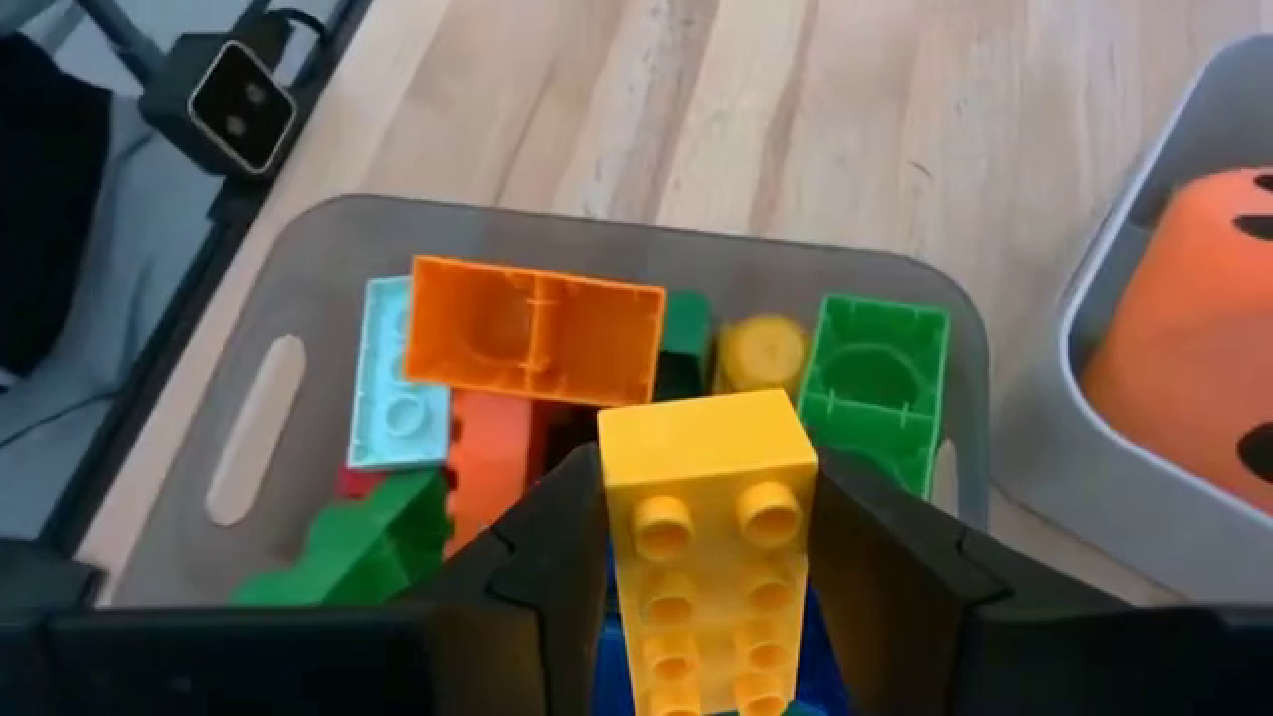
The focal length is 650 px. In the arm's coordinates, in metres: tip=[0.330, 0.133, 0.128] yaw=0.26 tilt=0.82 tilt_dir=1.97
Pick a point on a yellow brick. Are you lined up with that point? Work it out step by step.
Yellow brick: at (707, 536)
Going straight down, the gripper lands at: (702, 472)
Offset right in the image: about 0.001 m
Offset up in the image: about -0.013 m
Image right, in the arm's axes = (cos(yaw), sin(yaw)) = (cos(0.26), sin(0.26)) = (0.966, 0.257)
Image up, in the arm's axes = (-sin(yaw), cos(yaw)) = (-0.257, 0.966)
Move = offset right * image right + offset up * image up = 0.001 * (0.966, 0.257) + (-0.013) * (-0.257, 0.966) = (0.004, -0.012) m
Target = tip + move = (0.330, 0.133) + (0.004, -0.012) = (0.334, 0.121) m
Distance to move = sqrt(0.004^2 + (-0.012)^2) = 0.013 m
Lined up (within 0.02 m)? 0.013 < 0.02, so yes
